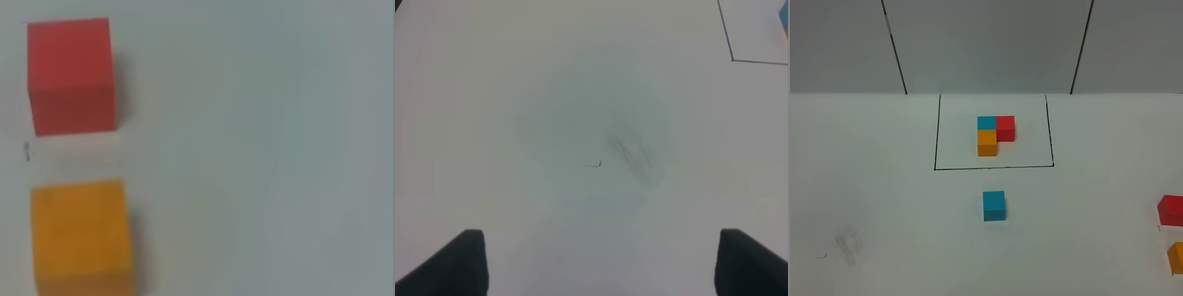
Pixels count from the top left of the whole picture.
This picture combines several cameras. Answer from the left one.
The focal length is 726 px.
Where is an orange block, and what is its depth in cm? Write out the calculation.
Pixel: (83, 244)
Endpoints: (34, 257), (131, 243)
Span in pixels = sqrt((131 - 34)^2 + (257 - 243)^2) = 98 px
True span ≈ 4.5 cm
Depth = focal length * true span / span in pixels = 726 * 4.5 / 98 = 33.3 cm
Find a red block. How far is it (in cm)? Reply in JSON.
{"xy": [72, 73], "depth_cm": 39.4}
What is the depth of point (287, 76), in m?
0.452
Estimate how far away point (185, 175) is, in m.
0.409
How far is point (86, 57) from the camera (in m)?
0.401
